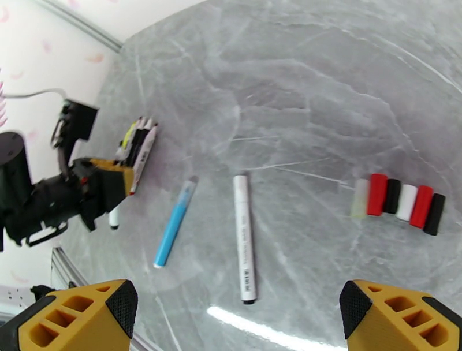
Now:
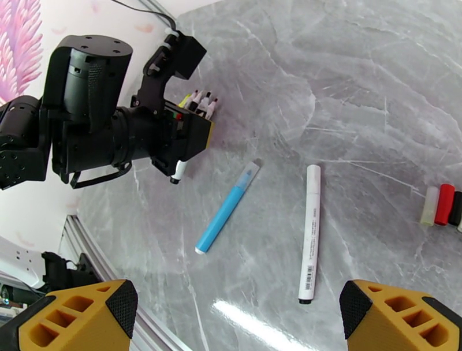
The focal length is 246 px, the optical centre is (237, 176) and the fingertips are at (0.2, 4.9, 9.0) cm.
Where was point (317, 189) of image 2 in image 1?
[243, 198]
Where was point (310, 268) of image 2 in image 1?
[247, 271]
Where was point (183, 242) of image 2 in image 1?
[146, 259]
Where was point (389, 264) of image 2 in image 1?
[324, 260]
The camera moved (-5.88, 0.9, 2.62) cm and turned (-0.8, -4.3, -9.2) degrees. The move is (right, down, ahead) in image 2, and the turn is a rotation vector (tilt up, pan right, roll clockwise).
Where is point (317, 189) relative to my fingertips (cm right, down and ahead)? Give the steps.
Match in image 1: (243, 198)
Lens distortion: small
Without the rotation = (243, 198) rotated by (0.8, 4.3, 9.2) degrees = (258, 197)
Shift in x = 258 − 317 = -59 px
Pixels from centre = 258 − 237 = 21 px
Depth = (focal length × move right − pixels from centre × move ahead) ÷ shift = (246 × (-5.88) − 21 × 2.62) ÷ (-59) = (-1446.48 − 55.02) ÷ (-59) = -1501.5 ÷ (-59) = 25.4 cm
Right of the camera ≈ 8.7 cm
Down from the camera ≈ 1.4 cm
From the fingertips = (right, down, depth) − fingertips = (8.7, 1.4, 25.4) − (0.2, 4.9, 9.0) = (8.5, -3.5, 16.4) cm
Between the fingers? no
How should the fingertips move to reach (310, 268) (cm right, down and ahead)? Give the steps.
Match in image 1: (247, 271)
Lens distortion: too large to triangulate
Depth by eye ≈ 21.8 cm
Right of the camera ≈ 7.2 cm
Down from the camera ≈ 8.9 cm
From the fingertips = (right, down, depth) − fingertips = (7.2, 8.9, 21.8) − (0.2, 4.9, 9.0) = (7.0, 4.0, 12.8) cm
Between the fingers? no
